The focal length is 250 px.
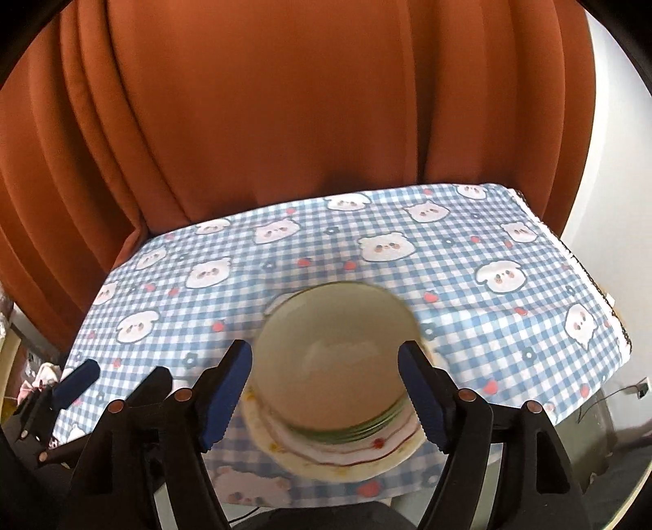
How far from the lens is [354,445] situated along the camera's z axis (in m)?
0.185

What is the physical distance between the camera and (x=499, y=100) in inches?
15.18

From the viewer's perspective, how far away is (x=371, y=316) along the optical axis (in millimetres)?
196

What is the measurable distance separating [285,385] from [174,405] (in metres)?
0.103

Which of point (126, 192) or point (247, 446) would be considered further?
point (126, 192)

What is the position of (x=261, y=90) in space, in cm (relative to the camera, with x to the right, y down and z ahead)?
(-12.6, -37.9, 38.7)

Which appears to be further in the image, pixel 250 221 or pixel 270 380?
pixel 250 221

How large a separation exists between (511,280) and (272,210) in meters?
0.533

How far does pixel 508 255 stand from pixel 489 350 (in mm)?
226

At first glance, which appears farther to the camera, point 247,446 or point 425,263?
point 425,263

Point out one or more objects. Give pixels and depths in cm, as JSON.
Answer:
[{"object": "cream floral plate", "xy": [338, 457], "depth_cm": 17.6}]

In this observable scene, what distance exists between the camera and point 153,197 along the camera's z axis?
49.5 cm

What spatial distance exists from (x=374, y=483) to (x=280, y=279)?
33.0 cm

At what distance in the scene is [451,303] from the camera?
1.101ft

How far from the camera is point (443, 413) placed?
0.217ft

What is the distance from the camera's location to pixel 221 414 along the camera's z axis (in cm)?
7.3

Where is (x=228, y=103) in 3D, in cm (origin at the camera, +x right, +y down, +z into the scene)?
(-19.6, -36.1, 39.3)

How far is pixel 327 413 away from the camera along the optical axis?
140 millimetres
